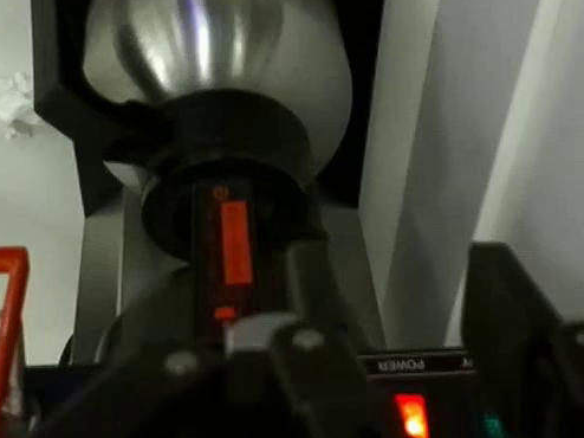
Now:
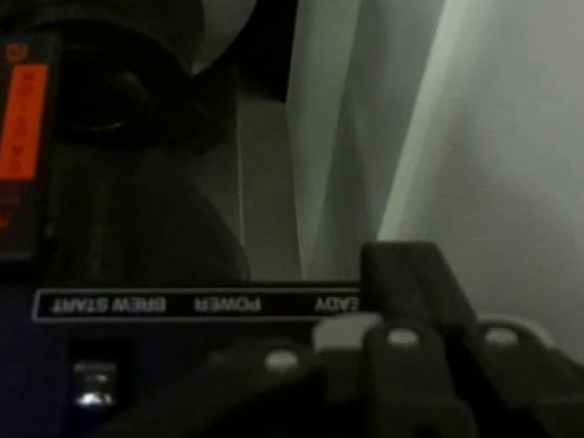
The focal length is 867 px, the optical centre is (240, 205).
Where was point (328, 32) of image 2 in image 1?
[389, 147]
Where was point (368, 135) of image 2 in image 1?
[432, 234]
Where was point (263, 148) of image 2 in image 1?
[345, 249]
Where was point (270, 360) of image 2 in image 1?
on the gripper
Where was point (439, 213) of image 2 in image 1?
hidden
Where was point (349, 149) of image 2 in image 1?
[412, 246]
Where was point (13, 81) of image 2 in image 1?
[223, 213]
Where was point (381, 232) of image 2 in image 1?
[451, 316]
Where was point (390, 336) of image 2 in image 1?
on the gripper
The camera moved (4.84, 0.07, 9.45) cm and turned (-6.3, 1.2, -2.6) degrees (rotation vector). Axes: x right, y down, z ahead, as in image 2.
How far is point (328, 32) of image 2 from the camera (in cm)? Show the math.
Match in image 1: (389, 147)
Lens distortion: small
Corrected for the turn = (389, 147) rotated by (6.3, -1.2, 2.6) degrees = (377, 57)
Parallax in x = 377 − 328 = 49 px
Pixels from centre = 377 − 240 = 137 px
Depth = (focal length × move right − pixels from centre × move ahead) ÷ parallax = (867 × 4.84 − 137 × 9.45) ÷ 49 = (4196.28 − 1294.65) ÷ 49 = 2901.63 ÷ 49 = 59.2 cm
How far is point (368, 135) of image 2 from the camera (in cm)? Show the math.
Match in image 1: (432, 234)
Lens distortion: small
Corrected for the turn = (432, 234) rotated by (6.3, -1.2, 2.6) degrees = (414, 147)
Parallax in x = 414 − 368 = 46 px
Pixels from centre = 414 − 240 = 174 px
Depth = (focal length × move right − pixels from centre × move ahead) ÷ parallax = (867 × 4.84 − 174 × 9.45) ÷ 46 = (4196.28 − 1644.3) ÷ 46 = 2551.98 ÷ 46 = 55.5 cm
